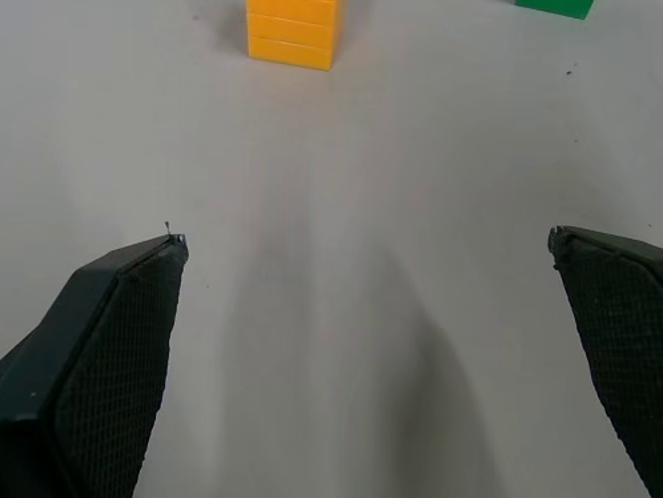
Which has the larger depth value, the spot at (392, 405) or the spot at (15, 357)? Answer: the spot at (392, 405)
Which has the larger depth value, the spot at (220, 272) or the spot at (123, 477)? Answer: the spot at (220, 272)
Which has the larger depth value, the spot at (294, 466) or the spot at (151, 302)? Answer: the spot at (294, 466)
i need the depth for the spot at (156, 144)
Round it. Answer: 17cm
